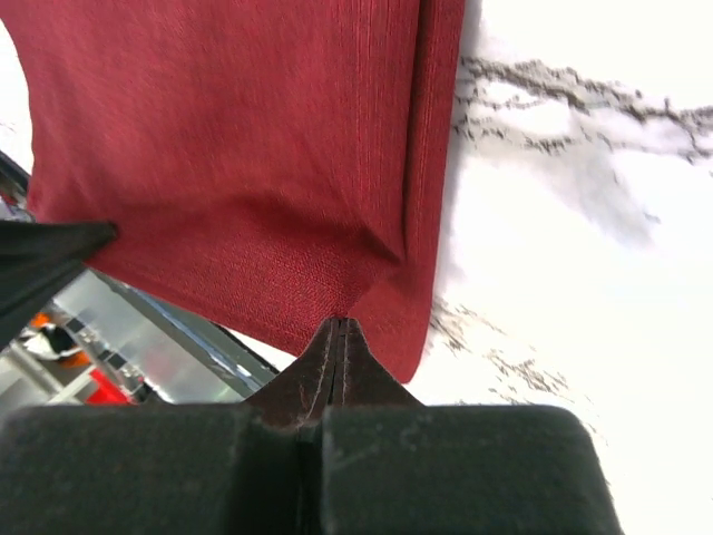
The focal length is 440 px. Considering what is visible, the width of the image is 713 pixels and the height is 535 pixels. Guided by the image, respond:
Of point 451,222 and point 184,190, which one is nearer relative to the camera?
point 451,222

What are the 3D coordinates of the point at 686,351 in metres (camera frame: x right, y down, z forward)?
(0.101, 0.025, 0.134)

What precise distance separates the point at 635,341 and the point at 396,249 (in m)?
0.085

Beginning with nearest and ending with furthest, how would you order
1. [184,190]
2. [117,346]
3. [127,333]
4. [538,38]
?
[538,38] < [184,190] < [127,333] < [117,346]

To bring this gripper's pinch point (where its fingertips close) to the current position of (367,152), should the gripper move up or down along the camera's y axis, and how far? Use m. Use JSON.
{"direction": "up", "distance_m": 0.057}

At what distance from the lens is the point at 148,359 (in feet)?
2.289

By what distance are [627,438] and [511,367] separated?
0.052 metres

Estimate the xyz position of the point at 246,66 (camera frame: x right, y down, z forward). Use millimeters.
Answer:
(-40, -73, 155)

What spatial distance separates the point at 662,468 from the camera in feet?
0.573

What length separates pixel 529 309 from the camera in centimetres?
16.0

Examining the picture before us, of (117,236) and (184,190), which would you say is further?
(117,236)

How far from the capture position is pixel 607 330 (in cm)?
14.6

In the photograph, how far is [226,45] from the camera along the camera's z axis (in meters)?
0.154

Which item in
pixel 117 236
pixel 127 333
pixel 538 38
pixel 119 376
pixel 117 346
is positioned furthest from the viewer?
pixel 119 376

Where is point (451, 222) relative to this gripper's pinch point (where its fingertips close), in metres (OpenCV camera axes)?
(0.039, -0.036, 0.006)

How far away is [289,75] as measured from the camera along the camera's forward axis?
146 mm

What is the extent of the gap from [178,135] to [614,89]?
6.53 inches

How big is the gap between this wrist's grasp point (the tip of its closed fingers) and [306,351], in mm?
39

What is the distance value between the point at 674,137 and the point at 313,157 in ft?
0.355

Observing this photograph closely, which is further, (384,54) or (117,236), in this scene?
(117,236)

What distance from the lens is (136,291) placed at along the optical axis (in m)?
0.462

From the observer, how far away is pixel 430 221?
0.497 ft

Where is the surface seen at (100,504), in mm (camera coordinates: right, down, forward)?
(-18, 16, 30)

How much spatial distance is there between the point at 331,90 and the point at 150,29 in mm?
88

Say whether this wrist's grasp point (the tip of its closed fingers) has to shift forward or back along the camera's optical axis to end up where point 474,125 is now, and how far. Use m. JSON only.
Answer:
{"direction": "back", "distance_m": 0.023}

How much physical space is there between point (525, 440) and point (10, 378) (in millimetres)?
2521

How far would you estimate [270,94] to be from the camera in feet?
0.514
